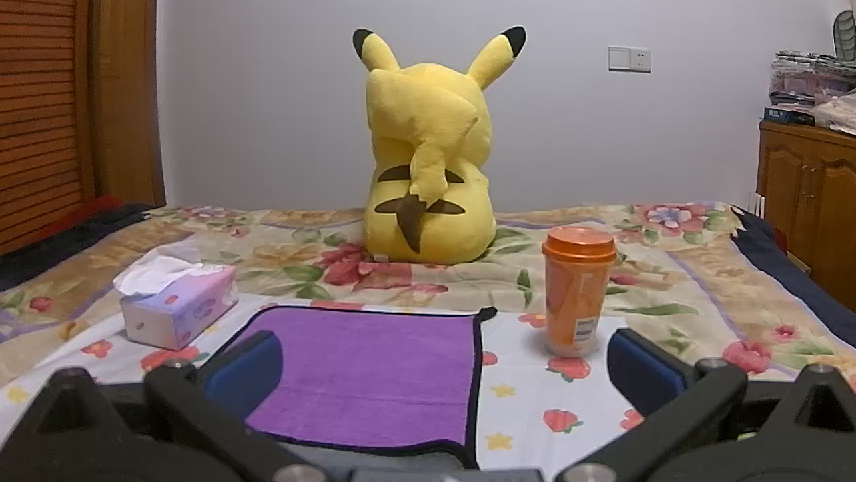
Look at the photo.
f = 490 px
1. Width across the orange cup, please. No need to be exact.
Approximately 6 centimetres.
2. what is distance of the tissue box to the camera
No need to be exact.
49 centimetres or so.
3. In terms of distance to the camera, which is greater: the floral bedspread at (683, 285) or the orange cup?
My answer is the floral bedspread.
